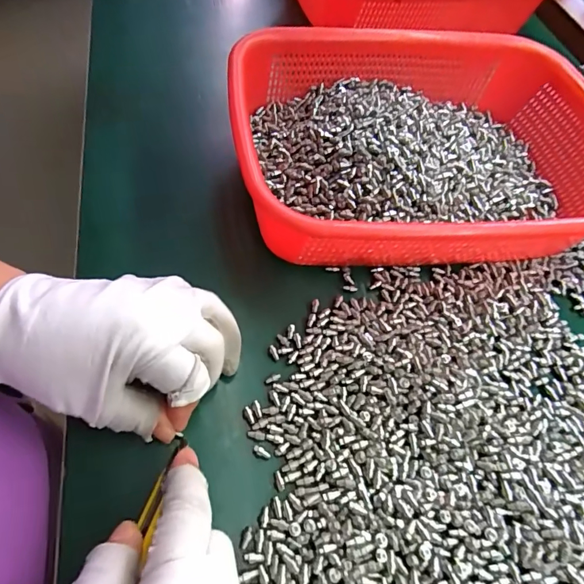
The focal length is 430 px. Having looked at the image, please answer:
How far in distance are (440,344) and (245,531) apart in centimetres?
16.5

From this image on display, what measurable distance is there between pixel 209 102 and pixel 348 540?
52.4 cm

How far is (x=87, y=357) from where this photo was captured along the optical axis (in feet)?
0.639

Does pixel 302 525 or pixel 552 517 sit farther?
pixel 552 517

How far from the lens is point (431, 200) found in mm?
323

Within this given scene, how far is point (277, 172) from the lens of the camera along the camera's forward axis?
0.333 m

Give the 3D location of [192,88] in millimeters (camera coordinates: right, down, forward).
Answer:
(-133, -270, 532)

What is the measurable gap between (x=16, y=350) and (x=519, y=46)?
44.5cm

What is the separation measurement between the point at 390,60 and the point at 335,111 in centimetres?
8.2

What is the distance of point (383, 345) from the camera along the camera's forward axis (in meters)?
0.294

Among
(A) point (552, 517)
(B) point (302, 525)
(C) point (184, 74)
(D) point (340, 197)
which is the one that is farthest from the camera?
(C) point (184, 74)

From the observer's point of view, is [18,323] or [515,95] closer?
[18,323]

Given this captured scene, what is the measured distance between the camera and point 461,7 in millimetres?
439

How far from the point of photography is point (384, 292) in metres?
0.318

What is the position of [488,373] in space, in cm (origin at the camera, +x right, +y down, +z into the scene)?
(12.3, 5.0, 30.0)

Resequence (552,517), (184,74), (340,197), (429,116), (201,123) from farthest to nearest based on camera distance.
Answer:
(201,123) > (184,74) > (429,116) > (340,197) > (552,517)

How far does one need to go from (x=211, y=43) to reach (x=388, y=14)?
19.9 centimetres

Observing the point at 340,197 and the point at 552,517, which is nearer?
the point at 552,517

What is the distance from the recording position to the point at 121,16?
19.39 inches

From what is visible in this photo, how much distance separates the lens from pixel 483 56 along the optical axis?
0.388 m

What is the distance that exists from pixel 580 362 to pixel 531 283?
0.198 feet

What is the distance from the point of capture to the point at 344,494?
0.805 ft

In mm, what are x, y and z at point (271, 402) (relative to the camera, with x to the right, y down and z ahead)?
(-15, 65, 265)
